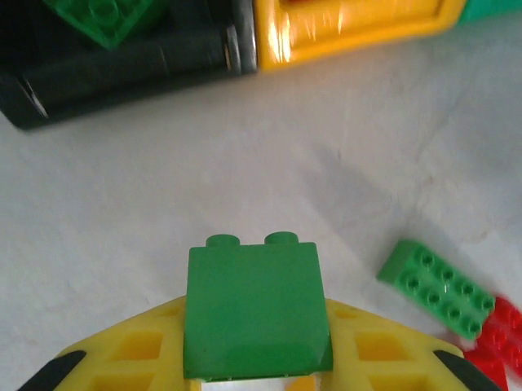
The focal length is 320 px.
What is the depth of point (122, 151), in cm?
18.4
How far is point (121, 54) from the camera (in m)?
0.143
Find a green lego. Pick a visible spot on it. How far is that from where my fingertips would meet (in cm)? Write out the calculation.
Where the fingertips would meet: at (259, 317), depth ≈ 9.3 cm
Green lego: at (256, 319), depth ≈ 7.2 cm
Forward = object depth − fingertip depth = 7.2 − 9.3 = -2.1 cm
Right of the fingertips ≈ -0.1 cm
Down from the fingertips ≈ -0.7 cm
Distance = √(forward² + right² + down²) = √((-2.1)² + (-0.1)² + (-0.7)²) = 2.2 cm
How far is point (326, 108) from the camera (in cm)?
20.3
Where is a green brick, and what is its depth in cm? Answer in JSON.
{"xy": [108, 20], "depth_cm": 16.2}
